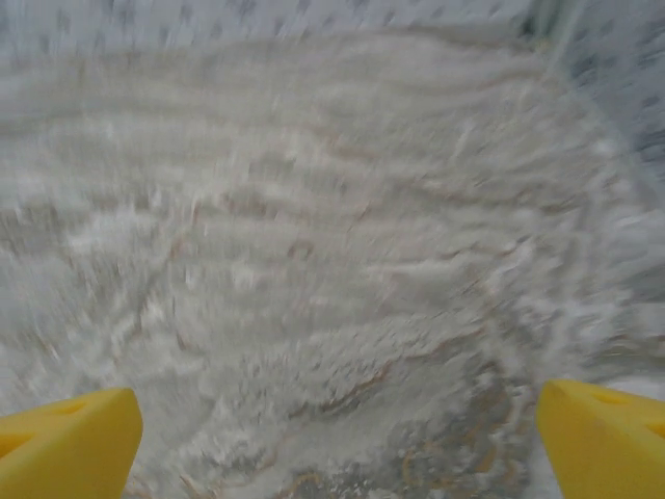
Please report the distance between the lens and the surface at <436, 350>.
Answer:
Estimated at 20.3 cm.
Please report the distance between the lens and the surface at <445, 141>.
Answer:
Estimated at 29.7 cm.
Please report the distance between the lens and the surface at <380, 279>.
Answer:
Estimated at 22.8 cm.
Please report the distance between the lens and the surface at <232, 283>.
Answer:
Estimated at 22.8 cm.
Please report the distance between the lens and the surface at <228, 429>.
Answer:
Estimated at 18.2 cm.
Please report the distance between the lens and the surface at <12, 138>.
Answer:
Estimated at 30.6 cm.
